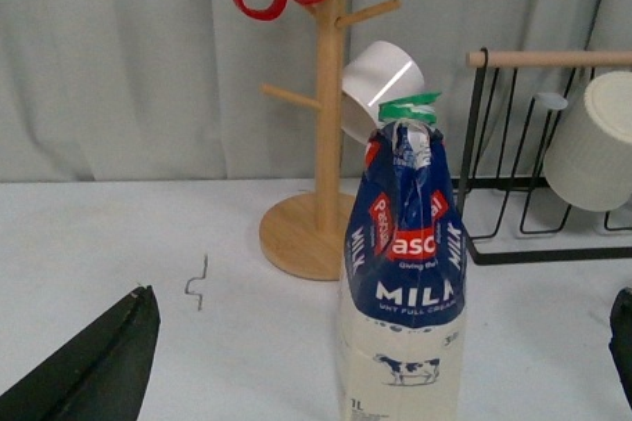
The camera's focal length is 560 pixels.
Q1. If things can only be pushed rightward in the camera's view, which of the cup or the wooden mug tree should be pushed to widen the gap between them?
A1. The cup

Q2. After a vertical cut through the gripper's center, which piece, left or right, should I keep to get rid of the cup?
A2. Left

